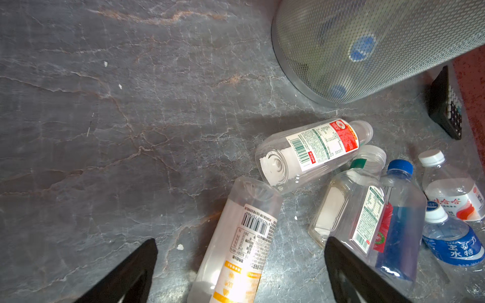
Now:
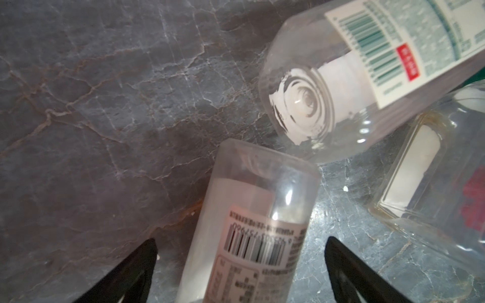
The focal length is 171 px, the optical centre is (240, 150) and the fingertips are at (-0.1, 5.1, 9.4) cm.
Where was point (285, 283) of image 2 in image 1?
[266, 247]
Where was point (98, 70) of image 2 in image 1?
[173, 131]
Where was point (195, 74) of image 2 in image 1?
[222, 142]
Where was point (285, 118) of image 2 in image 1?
[267, 170]
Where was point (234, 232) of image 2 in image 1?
[246, 216]
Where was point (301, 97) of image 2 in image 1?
[275, 163]
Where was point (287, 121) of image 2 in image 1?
[267, 172]
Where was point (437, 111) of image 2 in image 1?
[340, 180]
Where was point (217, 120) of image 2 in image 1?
[230, 167]
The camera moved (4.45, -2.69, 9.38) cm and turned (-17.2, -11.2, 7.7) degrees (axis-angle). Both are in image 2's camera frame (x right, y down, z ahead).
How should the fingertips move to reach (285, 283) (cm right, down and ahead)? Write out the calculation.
Same point in image 1: (266, 247)
Lens distortion: small
With the camera's turn undone = (266, 247) rotated by (17.2, 11.2, -7.7) degrees = (306, 185)
Disparity in y = 185 − 283 = -98 px
Pixels from centre = 185 − 150 = 35 px
Depth = (focal length × move down − pixels from centre × move ahead) ÷ disparity = (171 × (-2.69) − 35 × 9.38) ÷ (-98) = (-459.99 − 328.3) ÷ (-98) = -788.29 ÷ (-98) = 8.0 cm
Right of the camera ≈ 2.1 cm
Down from the camera ≈ 5.9 cm
Offset = (right, down, depth) − fingertips = (2.1, 5.9, 8.0) − (-0.1, 5.1, 9.4) = (2.2, 0.8, -1.4) cm
Between the fingers? maybe
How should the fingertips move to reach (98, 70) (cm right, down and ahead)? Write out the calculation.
Same point in image 1: (173, 131)
Lens distortion: small
With the camera's turn undone = (173, 131) rotated by (17.2, 11.2, -7.7) degrees = (201, 86)
Disparity in x = 201 − 98 = 103 px
Pixels from centre = 201 − 240 = -39 px
Depth = (focal length × move right − pixels from centre × move ahead) ÷ disparity = (171 × 4.45 − (-39) × 9.38) ÷ 103 = (760.95 − (-365.82)) ÷ 103 = 1126.77 ÷ 103 = 10.9 cm
Right of the camera ≈ -9.1 cm
Down from the camera ≈ -4.8 cm
Offset = (right, down, depth) − fingertips = (-9.1, -4.8, 10.9) − (-0.1, 5.1, 9.4) = (-9.0, -9.9, 1.5) cm
Between the fingers? no
